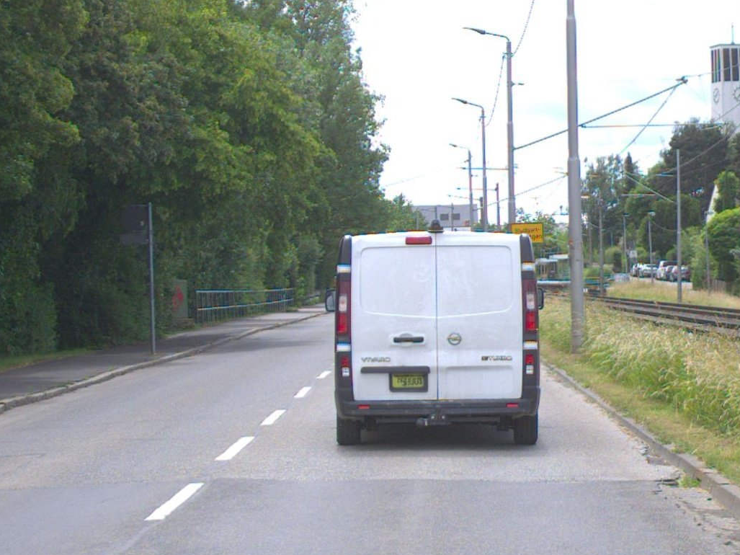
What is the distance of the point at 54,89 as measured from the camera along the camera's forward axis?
37831mm

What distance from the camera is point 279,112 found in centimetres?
6045

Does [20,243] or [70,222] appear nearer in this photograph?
[20,243]

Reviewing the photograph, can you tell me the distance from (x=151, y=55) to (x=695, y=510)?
34932 millimetres

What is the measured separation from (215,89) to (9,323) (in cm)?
1293

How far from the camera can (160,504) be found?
57.3 ft

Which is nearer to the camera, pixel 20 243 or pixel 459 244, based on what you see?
pixel 459 244

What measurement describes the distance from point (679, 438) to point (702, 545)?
824cm

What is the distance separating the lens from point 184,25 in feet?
171

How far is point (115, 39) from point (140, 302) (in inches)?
595

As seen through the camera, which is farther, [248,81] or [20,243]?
[248,81]

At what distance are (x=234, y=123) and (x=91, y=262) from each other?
6.08m

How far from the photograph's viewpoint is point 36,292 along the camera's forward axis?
51358mm

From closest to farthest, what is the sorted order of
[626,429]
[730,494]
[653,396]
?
1. [730,494]
2. [626,429]
3. [653,396]

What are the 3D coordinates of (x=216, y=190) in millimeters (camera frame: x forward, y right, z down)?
(60576, -3745, -2106)

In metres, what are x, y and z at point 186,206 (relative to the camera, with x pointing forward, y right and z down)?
(59.40, -4.40, -1.70)

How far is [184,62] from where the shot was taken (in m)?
50.8

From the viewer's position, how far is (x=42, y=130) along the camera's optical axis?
40.2m

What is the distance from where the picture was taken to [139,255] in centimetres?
6456

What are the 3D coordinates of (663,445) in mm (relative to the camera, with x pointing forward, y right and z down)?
(22590, 2700, 1537)

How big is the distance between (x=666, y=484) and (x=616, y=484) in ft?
1.26

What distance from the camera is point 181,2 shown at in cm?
5256

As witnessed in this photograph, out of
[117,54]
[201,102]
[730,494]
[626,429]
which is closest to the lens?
[730,494]
